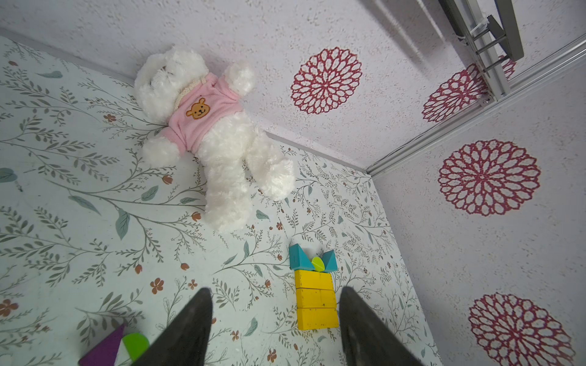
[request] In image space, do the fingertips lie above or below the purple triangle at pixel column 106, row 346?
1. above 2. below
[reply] 1.
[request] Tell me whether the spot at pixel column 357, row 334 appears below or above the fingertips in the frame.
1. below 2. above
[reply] 1.
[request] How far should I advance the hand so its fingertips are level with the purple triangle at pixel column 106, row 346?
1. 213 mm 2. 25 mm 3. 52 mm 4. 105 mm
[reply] 3.
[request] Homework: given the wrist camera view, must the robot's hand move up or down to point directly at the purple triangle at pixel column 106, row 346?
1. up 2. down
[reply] 2.
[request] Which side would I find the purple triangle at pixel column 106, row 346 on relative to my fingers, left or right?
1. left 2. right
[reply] 1.
